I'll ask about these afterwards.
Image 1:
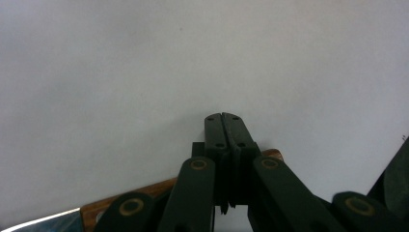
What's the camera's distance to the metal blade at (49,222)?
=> Roughly 0.095 m.
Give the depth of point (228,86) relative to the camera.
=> Roughly 0.115 m.
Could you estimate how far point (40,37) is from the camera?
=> Roughly 0.102 m.
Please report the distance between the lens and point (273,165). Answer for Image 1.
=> Roughly 0.069 m.
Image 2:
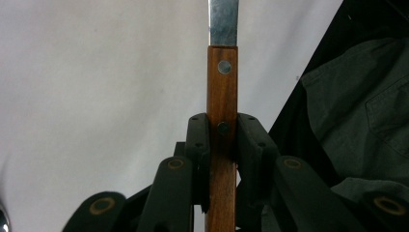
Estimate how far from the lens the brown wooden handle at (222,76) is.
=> Roughly 0.080 m.
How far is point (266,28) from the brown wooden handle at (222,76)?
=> Roughly 0.101 m.
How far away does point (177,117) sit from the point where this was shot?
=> Roughly 0.153 m.
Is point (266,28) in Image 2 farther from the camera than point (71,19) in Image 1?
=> Yes.
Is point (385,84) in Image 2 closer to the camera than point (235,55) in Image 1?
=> No.
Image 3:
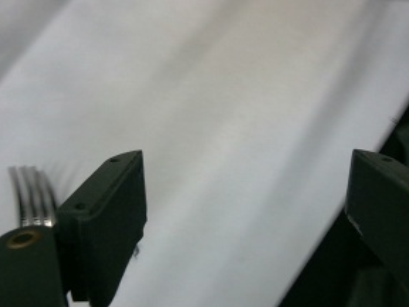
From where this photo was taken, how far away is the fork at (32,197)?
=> Roughly 0.189 m.
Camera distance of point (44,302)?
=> Roughly 0.051 m.
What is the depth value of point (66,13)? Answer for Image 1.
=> Roughly 0.105 m.
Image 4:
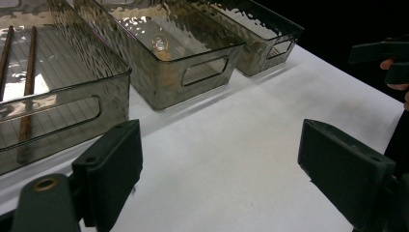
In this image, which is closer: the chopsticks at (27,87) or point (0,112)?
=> Point (0,112).
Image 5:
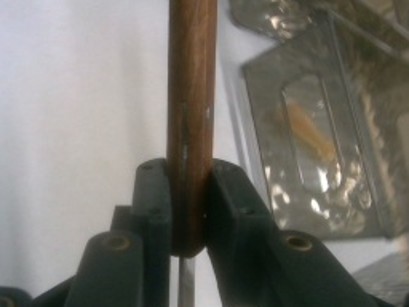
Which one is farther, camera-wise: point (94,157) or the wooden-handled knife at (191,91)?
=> Point (94,157).
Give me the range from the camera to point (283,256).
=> Roughly 0.067 m.
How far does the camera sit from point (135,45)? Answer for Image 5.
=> Roughly 0.217 m.
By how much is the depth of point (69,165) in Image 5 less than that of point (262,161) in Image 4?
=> 0.095 m.
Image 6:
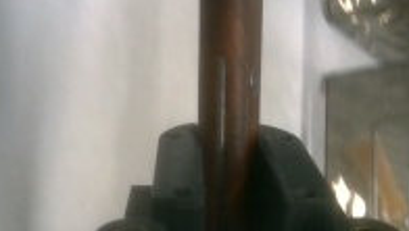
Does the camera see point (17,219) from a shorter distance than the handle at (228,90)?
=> No.
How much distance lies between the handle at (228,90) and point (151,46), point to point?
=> Roughly 0.089 m.
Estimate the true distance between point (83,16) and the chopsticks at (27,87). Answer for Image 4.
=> Roughly 0.155 m.
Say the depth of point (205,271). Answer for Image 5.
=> Roughly 0.216 m.
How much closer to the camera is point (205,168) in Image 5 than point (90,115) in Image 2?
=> 0.047 m.
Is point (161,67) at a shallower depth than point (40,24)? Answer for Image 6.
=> No.
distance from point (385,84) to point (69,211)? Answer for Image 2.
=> Roughly 0.319 m.
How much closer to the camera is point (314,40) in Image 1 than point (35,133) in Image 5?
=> 0.031 m.
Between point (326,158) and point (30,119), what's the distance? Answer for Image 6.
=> Roughly 0.187 m.
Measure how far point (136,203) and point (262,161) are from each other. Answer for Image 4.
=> Roughly 0.153 m.
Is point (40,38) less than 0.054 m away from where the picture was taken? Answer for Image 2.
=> No.
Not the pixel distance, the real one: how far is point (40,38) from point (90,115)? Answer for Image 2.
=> Roughly 0.055 m.
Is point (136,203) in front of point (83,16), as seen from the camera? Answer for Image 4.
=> Yes.
